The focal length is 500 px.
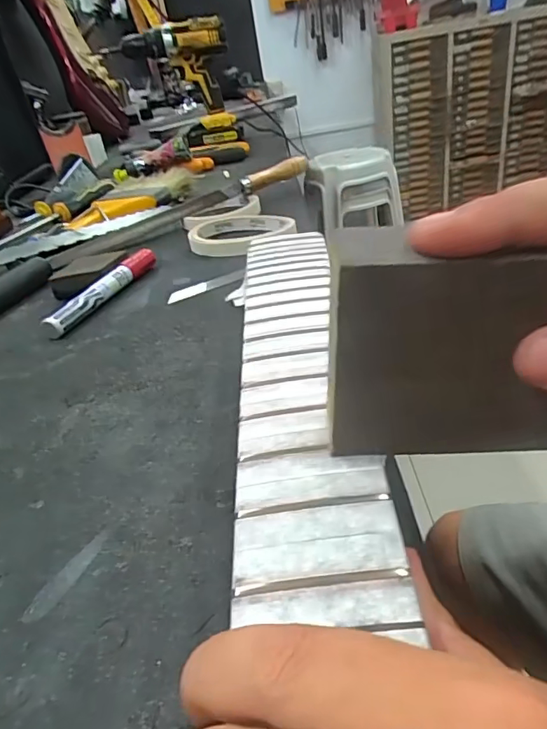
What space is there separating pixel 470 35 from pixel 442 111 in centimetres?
27.3

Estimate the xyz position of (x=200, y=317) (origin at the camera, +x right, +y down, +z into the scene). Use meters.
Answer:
(-0.050, -0.031, 0.349)

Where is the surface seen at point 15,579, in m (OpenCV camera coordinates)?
(-0.095, 0.080, 0.185)

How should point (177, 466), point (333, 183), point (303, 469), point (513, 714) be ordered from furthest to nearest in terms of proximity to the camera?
point (333, 183) → point (177, 466) → point (303, 469) → point (513, 714)

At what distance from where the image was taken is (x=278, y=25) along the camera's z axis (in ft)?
7.734

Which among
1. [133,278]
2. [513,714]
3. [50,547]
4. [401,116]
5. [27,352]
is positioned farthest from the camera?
[401,116]

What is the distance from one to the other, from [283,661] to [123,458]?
161 millimetres

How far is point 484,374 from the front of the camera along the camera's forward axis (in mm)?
147

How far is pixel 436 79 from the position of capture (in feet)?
7.025

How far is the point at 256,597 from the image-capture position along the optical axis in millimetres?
128

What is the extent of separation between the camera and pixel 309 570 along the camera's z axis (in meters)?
0.132

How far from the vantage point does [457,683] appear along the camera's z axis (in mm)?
82

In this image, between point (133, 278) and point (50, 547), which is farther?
point (133, 278)

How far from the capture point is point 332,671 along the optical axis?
0.287 feet

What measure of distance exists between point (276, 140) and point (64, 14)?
68.1 centimetres

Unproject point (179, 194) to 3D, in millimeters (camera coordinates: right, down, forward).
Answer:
(-119, -214, 659)

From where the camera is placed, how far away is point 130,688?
14.2cm

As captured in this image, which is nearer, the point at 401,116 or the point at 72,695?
the point at 72,695

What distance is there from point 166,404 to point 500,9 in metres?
2.472

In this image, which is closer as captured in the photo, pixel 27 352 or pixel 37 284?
pixel 27 352

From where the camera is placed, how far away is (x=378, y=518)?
143 millimetres

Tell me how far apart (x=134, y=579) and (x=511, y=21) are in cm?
259.7

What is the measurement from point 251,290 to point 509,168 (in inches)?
95.34
